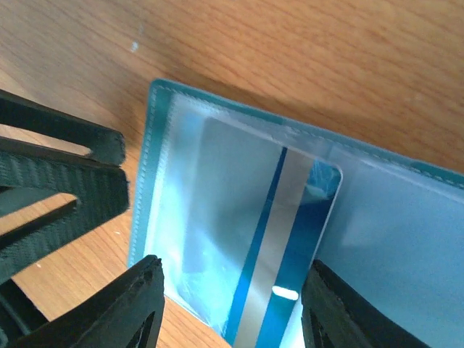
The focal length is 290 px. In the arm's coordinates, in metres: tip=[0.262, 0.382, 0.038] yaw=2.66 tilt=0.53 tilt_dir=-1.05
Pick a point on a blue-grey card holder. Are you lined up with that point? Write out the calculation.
Blue-grey card holder: pixel (216, 154)
Spot straight below the gripper: (252, 252)
Gap right in the image ≈ -0.015 m
Gap up in the image ≈ 0.036 m
Image right, in the arm's axes = (cos(yaw), sin(yaw)) = (cos(2.66), sin(2.66)) = (-0.886, 0.463)
Image up, in the arm's axes = (-sin(yaw), cos(yaw)) = (-0.463, -0.886)
Move = gap right × image right + gap up × image up = -0.015 × (-0.886, 0.463) + 0.036 × (-0.463, -0.886) = (-0.003, -0.039) m
Target = tip + move = (0.262, 0.382) + (-0.003, -0.039) = (0.259, 0.343) m
Length of the move = √((-0.003)² + (-0.039)²) = 0.039 m
Lined up (within 0.02 m)? 0.039 ≥ 0.02, so no
